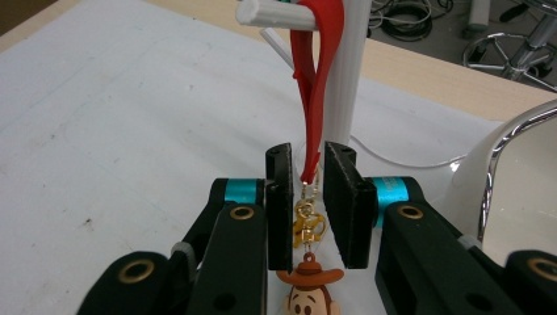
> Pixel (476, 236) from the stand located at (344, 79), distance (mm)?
I'd say 89 millimeters.
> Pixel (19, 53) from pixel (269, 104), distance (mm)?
I'd say 351 millimeters.
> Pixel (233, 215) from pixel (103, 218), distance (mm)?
I'd say 208 millimeters.
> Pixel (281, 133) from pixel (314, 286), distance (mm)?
I'd say 130 millimeters.
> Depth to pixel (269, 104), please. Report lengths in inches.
It's roughly 10.6 inches from the lens.
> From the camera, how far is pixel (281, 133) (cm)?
Approximately 24.9 centimeters.
